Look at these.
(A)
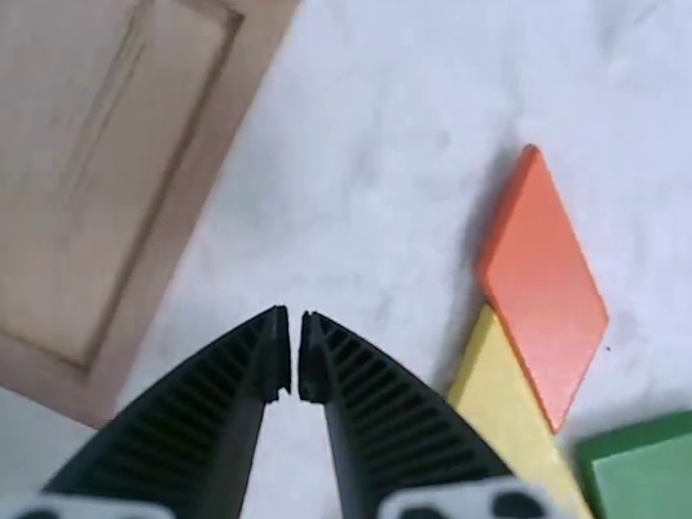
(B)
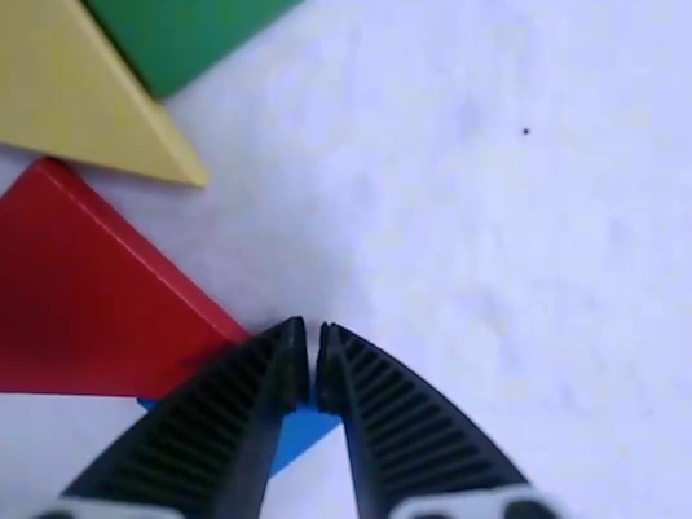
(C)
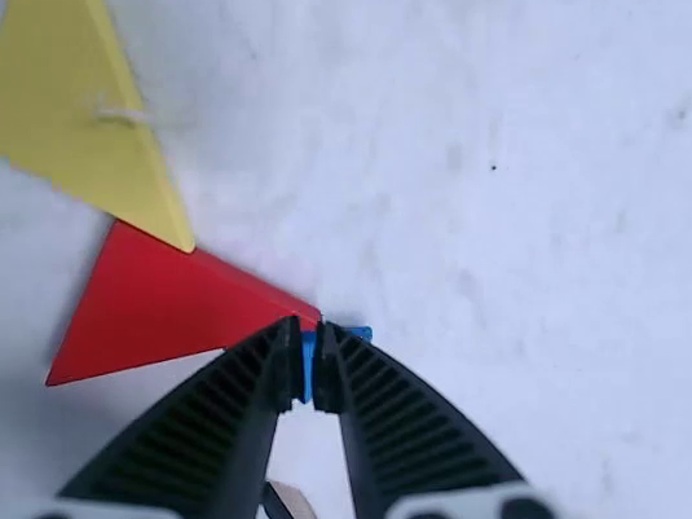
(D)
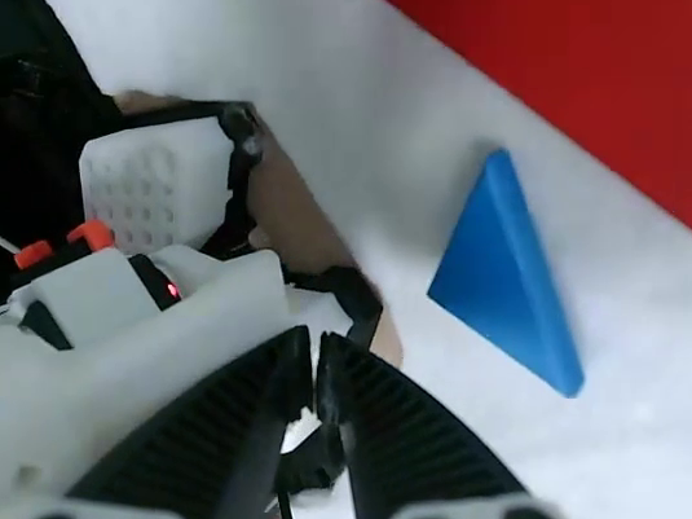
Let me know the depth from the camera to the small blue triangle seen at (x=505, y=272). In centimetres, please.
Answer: 11 cm
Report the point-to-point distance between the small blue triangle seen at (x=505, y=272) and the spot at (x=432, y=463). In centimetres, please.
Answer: 4 cm
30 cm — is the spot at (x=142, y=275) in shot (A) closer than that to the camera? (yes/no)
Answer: yes
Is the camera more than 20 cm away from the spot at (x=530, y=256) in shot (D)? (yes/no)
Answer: no
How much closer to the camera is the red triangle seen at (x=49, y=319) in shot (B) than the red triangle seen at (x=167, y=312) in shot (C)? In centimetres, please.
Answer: 7 cm
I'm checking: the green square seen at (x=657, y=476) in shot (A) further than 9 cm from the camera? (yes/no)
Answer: yes
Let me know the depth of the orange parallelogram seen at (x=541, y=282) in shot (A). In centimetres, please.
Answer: 14 cm
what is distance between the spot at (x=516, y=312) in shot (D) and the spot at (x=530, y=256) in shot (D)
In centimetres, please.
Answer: 1 cm
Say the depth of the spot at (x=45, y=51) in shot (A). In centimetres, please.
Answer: 14 cm
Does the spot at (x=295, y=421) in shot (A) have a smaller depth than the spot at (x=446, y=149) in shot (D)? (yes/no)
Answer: no
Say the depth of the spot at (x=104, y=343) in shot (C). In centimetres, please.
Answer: 18 cm
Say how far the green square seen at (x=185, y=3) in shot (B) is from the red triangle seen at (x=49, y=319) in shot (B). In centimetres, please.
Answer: 6 cm
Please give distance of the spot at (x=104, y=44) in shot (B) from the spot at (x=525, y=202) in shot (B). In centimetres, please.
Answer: 8 cm
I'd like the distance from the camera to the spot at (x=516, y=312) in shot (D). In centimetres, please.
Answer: 11 cm
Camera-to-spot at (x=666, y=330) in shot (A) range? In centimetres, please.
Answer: 16 cm
